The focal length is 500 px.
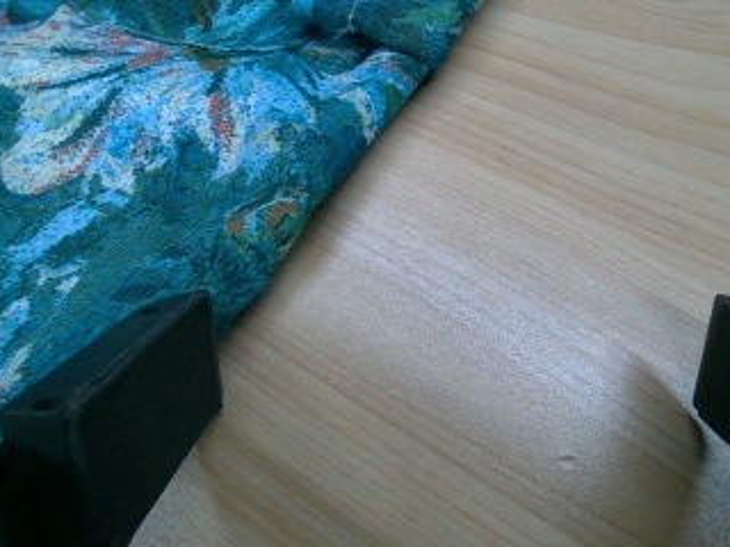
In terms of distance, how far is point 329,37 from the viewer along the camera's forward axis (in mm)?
138

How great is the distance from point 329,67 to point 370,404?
8.5cm

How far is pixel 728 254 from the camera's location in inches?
4.27

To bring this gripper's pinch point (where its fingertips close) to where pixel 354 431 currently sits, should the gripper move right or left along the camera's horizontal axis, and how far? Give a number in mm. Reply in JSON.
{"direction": "left", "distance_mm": 21}

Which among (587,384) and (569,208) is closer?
(587,384)

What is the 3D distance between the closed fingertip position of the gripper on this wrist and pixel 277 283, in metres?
0.038

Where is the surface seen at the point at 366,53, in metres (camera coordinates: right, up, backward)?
(0.001, 0.059, -0.133)

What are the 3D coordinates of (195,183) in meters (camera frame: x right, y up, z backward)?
(-0.036, 0.019, -0.111)

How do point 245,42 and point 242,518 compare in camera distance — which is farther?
point 245,42

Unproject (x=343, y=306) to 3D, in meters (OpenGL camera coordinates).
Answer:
(-0.004, -0.007, -0.108)

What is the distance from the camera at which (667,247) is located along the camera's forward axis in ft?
0.362

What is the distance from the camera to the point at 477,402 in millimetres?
96

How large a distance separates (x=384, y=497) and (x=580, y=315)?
0.055 m

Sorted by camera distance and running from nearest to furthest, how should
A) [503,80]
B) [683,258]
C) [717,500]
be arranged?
[717,500]
[683,258]
[503,80]

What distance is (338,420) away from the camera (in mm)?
97

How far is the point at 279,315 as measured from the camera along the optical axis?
10.8 centimetres

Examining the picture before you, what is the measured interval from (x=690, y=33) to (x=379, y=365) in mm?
142

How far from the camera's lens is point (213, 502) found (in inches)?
3.59

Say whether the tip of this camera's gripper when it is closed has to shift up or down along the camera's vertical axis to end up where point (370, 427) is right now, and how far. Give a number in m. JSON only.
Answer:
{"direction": "down", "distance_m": 0.023}

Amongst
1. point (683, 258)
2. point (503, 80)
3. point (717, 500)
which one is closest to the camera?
point (717, 500)

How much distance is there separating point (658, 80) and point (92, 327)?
155mm

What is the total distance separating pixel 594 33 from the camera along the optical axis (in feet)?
0.479

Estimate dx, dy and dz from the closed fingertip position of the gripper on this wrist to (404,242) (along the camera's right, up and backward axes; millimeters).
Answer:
(-10, 14, -4)

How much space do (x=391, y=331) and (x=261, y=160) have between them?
0.153 feet

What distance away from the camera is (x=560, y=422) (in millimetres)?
93

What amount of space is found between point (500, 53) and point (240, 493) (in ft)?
0.436
